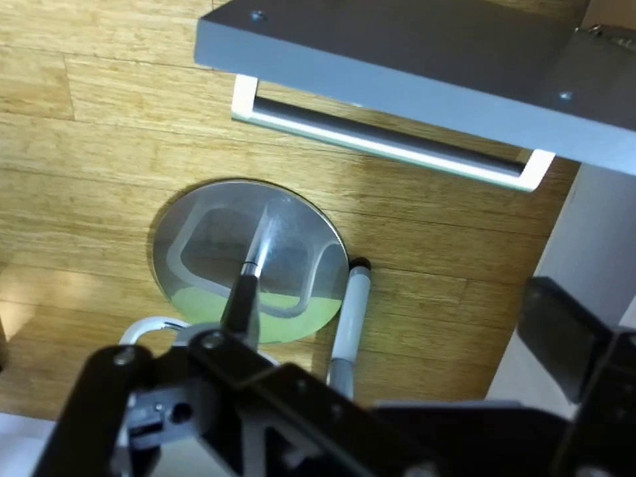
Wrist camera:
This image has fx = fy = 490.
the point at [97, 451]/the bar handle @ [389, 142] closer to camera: point at [97, 451]
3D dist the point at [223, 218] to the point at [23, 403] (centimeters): 103.7
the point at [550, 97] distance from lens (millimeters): 230
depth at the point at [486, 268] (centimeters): 112.4
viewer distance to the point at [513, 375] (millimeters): 1061
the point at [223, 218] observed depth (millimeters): 1118
